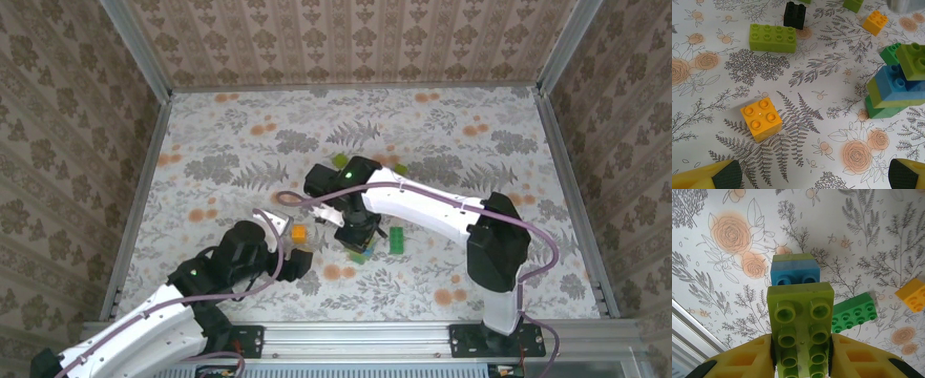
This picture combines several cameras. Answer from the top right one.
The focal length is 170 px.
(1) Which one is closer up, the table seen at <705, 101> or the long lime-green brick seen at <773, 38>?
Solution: table
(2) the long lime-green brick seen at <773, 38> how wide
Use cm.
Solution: 3.6
